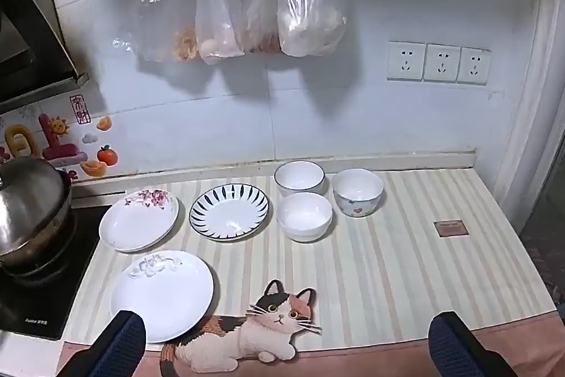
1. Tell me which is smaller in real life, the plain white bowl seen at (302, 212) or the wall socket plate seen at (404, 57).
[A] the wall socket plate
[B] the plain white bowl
A
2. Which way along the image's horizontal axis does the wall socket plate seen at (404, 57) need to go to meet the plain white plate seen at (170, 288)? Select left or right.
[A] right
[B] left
B
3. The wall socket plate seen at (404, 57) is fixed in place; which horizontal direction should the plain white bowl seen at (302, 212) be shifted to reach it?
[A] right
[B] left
A
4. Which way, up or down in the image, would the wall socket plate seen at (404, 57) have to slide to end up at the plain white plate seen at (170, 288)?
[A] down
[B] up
A
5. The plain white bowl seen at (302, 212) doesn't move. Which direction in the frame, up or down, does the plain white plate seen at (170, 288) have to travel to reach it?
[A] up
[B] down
A
